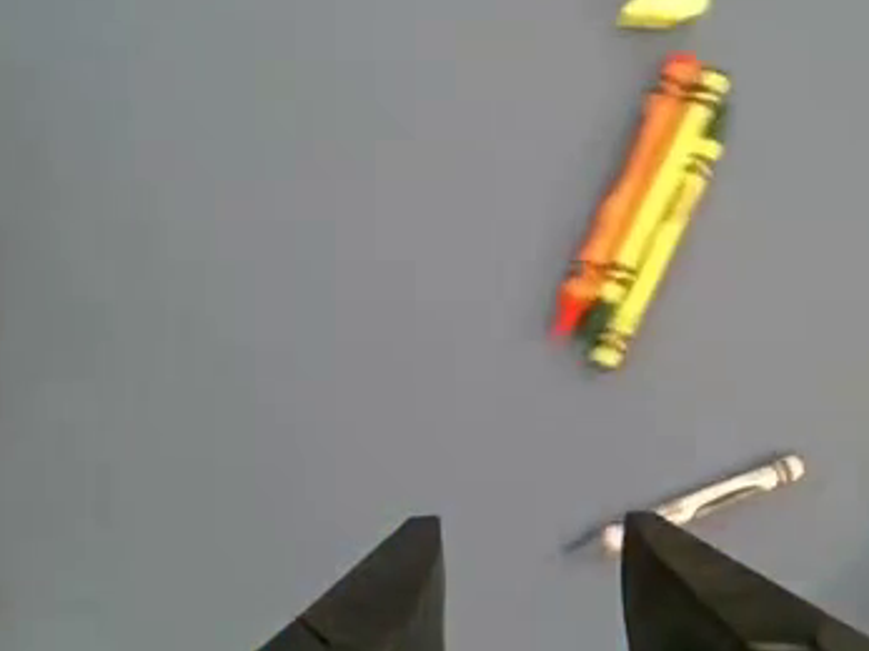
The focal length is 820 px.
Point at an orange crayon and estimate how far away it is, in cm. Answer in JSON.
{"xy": [682, 68], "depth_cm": 24.6}
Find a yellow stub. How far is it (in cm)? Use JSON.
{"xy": [647, 16], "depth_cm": 24.1}
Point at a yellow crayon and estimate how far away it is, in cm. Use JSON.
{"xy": [619, 329], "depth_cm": 25.7}
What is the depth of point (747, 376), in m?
0.284
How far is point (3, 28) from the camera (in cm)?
19.9
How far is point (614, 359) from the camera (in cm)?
26.1
